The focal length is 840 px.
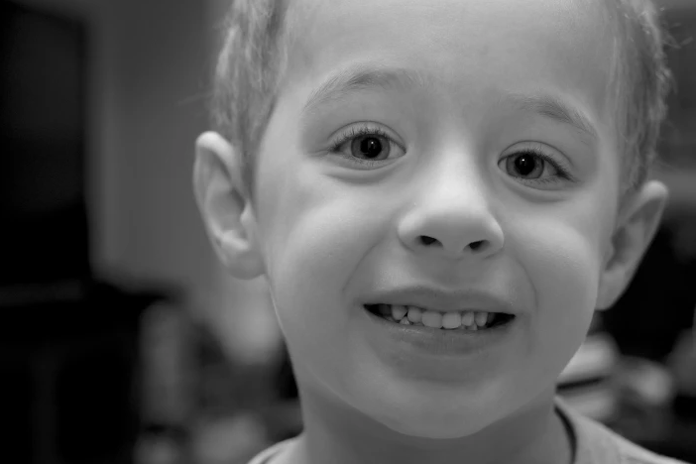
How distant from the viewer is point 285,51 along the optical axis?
68 cm

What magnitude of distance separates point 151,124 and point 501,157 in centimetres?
363

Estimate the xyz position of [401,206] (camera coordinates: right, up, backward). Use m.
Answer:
(0.04, 0.02, -0.58)

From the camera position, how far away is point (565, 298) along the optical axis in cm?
59

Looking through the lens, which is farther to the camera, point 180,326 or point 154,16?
point 154,16

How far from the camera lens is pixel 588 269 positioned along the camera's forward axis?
602 millimetres

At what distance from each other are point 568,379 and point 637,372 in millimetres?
1118

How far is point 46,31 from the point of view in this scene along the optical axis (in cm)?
275

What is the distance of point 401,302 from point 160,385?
8.89ft

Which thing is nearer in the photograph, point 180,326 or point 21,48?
point 21,48

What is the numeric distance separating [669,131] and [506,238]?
9.66ft

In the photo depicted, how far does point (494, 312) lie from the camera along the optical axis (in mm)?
591

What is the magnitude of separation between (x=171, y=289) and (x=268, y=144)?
2.68 metres

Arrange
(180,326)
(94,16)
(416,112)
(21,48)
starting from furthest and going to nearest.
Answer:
(94,16) > (180,326) > (21,48) > (416,112)

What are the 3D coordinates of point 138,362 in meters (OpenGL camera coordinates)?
(-0.67, -0.42, -2.71)

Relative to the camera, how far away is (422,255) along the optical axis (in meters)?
0.57

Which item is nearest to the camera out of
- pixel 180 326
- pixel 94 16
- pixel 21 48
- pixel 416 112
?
pixel 416 112

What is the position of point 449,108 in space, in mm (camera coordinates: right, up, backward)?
(70, 85, -575)

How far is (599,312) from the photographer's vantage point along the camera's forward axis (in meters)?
2.82

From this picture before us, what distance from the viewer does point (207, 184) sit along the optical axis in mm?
786

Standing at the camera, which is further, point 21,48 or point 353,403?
point 21,48

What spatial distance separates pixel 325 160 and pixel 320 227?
0.06m

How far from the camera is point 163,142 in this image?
403cm
